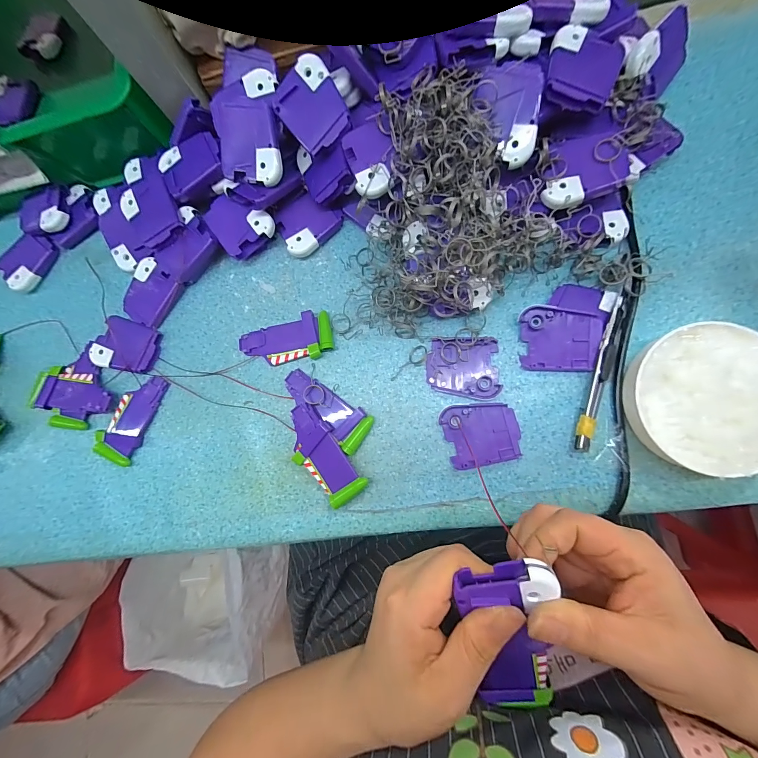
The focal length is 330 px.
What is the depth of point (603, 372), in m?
0.255
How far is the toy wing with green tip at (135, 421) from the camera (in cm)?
32.3
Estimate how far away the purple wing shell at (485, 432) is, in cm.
27.4
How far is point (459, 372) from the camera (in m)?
0.282
